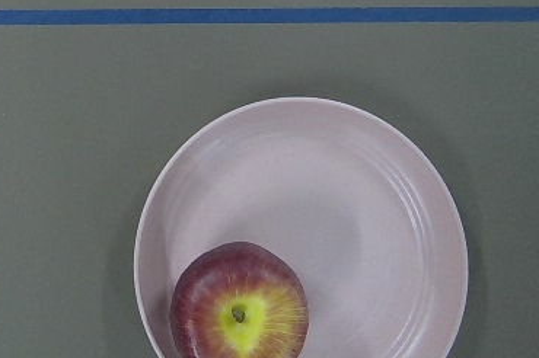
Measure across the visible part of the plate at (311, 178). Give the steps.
Physical span: about 20.1 cm
Edges: (134, 268), (466, 268)
Span in pixels = 466 - 134 = 332 px
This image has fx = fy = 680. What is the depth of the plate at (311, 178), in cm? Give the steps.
Distance from the camera = focal length * physical span / span in pixels = 680 * 20.1 / 332 = 41.2 cm
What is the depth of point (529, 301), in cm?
42.8
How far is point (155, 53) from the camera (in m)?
0.443
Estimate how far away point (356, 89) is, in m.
0.444
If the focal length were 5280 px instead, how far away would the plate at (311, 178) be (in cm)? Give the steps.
Distance from the camera = focal length * physical span / span in pixels = 5280 * 20.1 / 332 = 319.7 cm
